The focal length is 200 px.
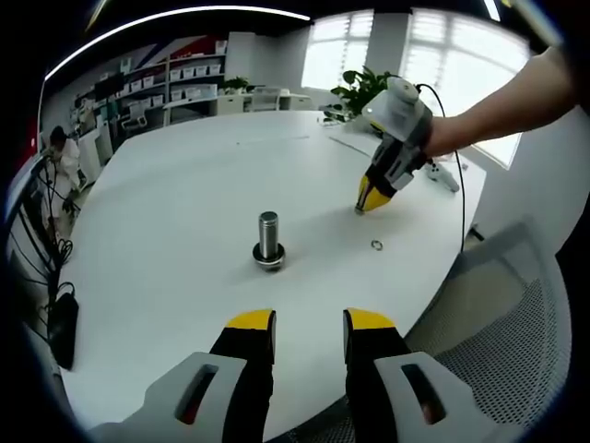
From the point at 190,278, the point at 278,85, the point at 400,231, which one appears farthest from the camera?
the point at 278,85

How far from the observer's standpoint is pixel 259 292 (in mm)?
195

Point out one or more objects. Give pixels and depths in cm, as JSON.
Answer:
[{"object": "threaded stud", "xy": [269, 241], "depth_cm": 19.3}]

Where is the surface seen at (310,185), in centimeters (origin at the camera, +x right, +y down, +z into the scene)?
(0.9, -7.7, 37.5)

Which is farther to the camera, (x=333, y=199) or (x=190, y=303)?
(x=333, y=199)

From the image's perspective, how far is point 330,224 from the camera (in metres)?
0.293

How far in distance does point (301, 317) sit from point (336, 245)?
4.48 inches

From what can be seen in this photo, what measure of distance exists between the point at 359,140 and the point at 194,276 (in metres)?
0.739

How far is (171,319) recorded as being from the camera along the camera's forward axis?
0.486 ft

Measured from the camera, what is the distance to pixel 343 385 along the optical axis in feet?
0.422

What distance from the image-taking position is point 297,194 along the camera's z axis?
34.5cm

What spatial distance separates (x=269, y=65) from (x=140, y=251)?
5460 mm

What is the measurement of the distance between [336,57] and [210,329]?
4622 millimetres

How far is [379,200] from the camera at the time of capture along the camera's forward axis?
0.276 m

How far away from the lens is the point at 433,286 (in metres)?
0.220

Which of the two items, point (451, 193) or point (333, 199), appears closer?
point (333, 199)

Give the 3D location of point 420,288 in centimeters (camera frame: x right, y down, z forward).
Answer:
(15.3, 8.4, 21.8)

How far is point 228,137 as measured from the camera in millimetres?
567
